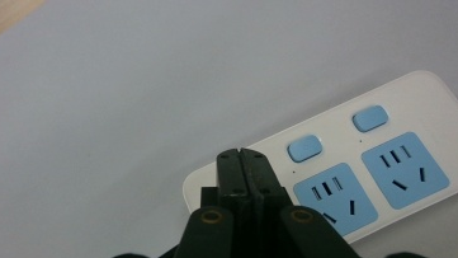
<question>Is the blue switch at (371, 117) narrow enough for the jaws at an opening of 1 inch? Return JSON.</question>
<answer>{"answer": true}</answer>
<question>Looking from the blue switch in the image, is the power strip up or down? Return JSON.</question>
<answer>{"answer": "down"}</answer>
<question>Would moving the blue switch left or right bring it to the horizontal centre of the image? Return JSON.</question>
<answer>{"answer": "left"}</answer>
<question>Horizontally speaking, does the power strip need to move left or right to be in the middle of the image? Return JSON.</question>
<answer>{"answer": "left"}</answer>
